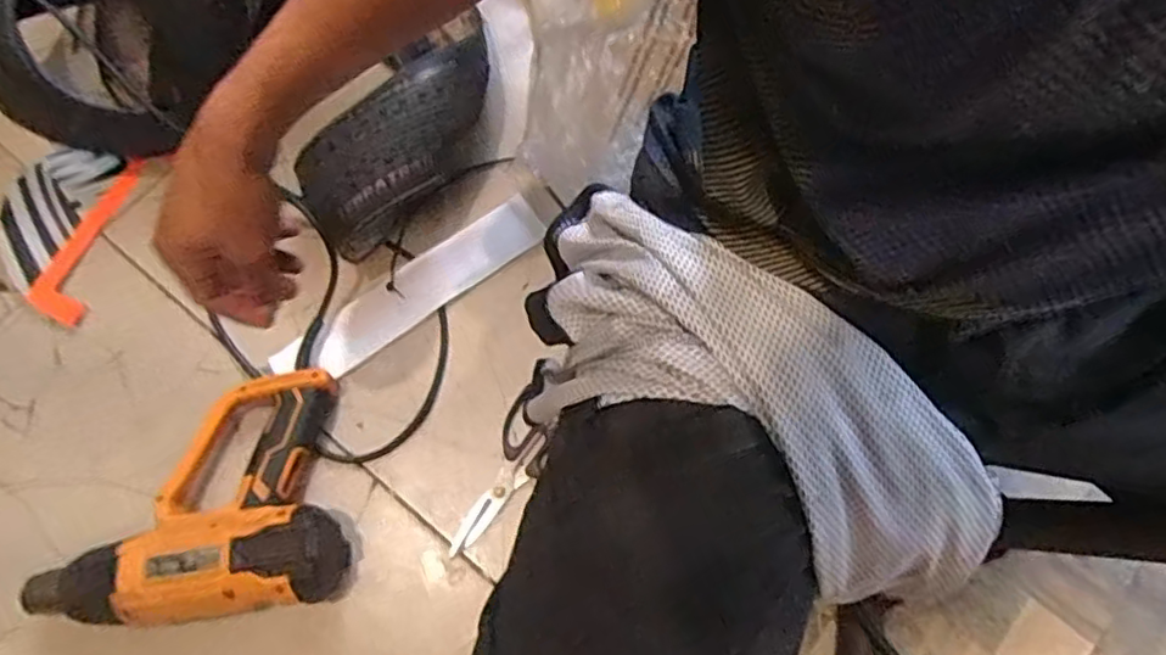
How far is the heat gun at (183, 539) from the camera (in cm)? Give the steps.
Edge pixels: (24, 582), (346, 582)
Physical size ≈ 28.4 cm
Apparent size = 346 - 24 = 322 px
Focal length ≈ 740 px
Depth = focal length * physical size / apparent size = 740 * 28.4 / 322 = 65.3 cm
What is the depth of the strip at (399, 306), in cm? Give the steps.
Edge pixels: (272, 372), (536, 193)
Physical size ≈ 32.5 cm
Apparent size = sqrt((536 - 272)^2 + (372 - 193)^2) = 319 px
Depth = focal length * physical size / apparent size = 740 * 32.5 / 319 = 75.4 cm
